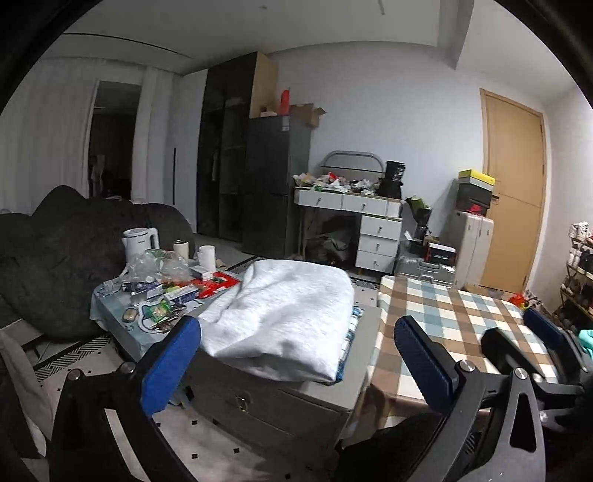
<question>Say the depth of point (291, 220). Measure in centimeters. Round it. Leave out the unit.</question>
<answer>195</answer>
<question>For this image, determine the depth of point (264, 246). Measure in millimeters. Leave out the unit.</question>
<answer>2030</answer>
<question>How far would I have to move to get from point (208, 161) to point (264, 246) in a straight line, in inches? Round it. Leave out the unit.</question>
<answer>46</answer>
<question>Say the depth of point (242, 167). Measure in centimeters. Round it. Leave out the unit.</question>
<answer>203</answer>
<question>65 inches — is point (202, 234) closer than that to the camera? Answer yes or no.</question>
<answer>no</answer>
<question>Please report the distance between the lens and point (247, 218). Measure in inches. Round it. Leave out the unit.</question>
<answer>80</answer>
